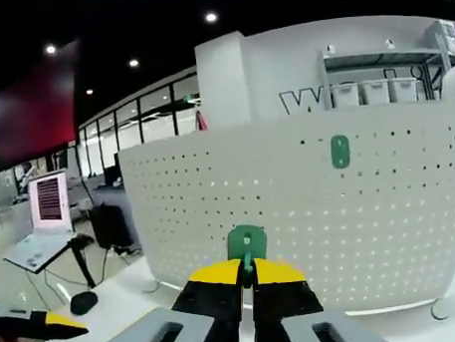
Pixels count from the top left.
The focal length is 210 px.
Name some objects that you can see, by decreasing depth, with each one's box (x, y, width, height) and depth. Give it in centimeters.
1. black office chair: [89, 204, 44, 50]; 211.4 cm
2. white storage bin: [332, 82, 27, 25]; 188.0 cm
3. white storage bin: [359, 80, 31, 25]; 175.4 cm
4. white storage bin: [388, 78, 30, 25]; 157.9 cm

